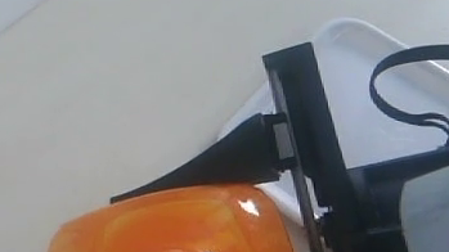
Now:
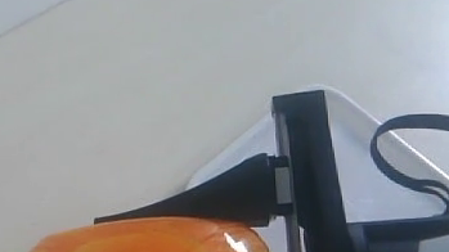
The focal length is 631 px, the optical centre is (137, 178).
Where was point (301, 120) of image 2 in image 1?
[293, 74]
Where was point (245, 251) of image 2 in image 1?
[255, 211]
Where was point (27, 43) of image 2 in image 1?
[44, 25]
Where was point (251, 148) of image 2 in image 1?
hidden
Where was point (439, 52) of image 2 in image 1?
out of view
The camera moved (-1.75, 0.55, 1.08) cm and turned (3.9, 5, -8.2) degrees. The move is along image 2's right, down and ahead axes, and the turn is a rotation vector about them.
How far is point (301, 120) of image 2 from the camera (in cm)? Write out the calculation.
Match in image 1: (293, 74)
Lens distortion: small
With the camera's turn undone = (293, 74) rotated by (-3.9, -5, 8.2) degrees = (245, 138)
Disparity in x = 245 - 301 = -56 px
Pixels from centre = 245 - 137 = 108 px
Depth = (focal length * move right - pixels from centre * move ahead) / disparity = (631 * (-1.75) - 108 * 1.08) / (-56) = (-1104.25 - 116.64) / (-56) = -1220.89 / (-56) = 21.8 cm
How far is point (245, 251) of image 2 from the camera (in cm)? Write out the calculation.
Match in image 1: (255, 211)
Lens distortion: small
With the camera's turn undone = (255, 211) rotated by (-3.9, -5, 8.2) degrees = (191, 266)
Disparity in x = 191 - 245 = -54 px
Pixels from centre = 191 - 137 = 54 px
Depth = (focal length * move right - pixels from centre * move ahead) / disparity = (631 * (-1.75) - 54 * 1.08) / (-54) = (-1104.25 - 58.32) / (-54) = -1162.57 / (-54) = 21.5 cm
